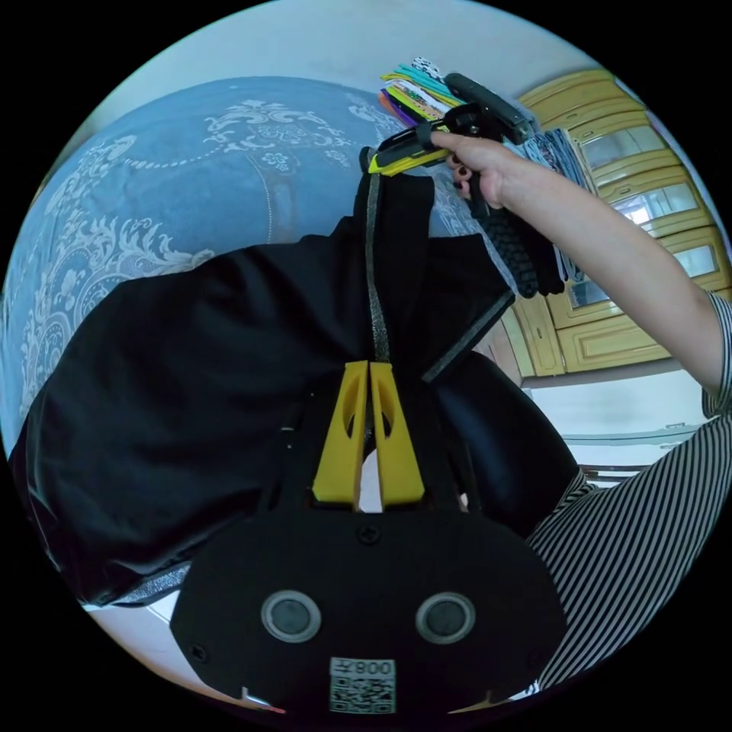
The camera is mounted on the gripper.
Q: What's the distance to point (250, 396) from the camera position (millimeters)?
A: 209 millimeters
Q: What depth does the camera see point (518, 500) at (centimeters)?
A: 34.4 centimeters
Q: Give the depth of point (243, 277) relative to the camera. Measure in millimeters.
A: 207 millimeters
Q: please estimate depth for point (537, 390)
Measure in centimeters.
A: 206.3 centimeters
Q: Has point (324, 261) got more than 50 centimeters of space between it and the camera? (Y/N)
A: N
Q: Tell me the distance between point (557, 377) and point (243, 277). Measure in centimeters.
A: 282.2 centimeters
